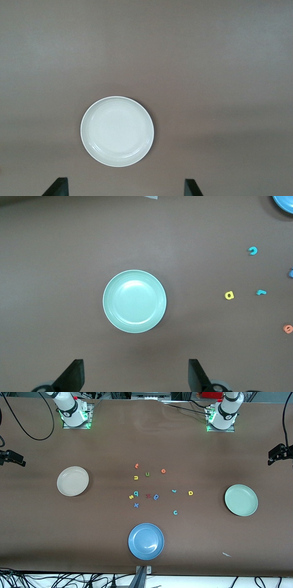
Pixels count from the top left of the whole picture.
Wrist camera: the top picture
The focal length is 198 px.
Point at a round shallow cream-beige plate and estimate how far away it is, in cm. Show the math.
Position in the image: (117, 131)
Edges: (80, 131), (154, 131)
Size in pixels = 154 − 80 = 74 px
Physical size ≈ 20.1 cm
Depth = focal length × physical size ÷ size in pixels = 198 × 20.1 ÷ 74 = 53.8 cm
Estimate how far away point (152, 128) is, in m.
0.53
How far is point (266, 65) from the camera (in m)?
0.50
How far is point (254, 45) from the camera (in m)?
0.49
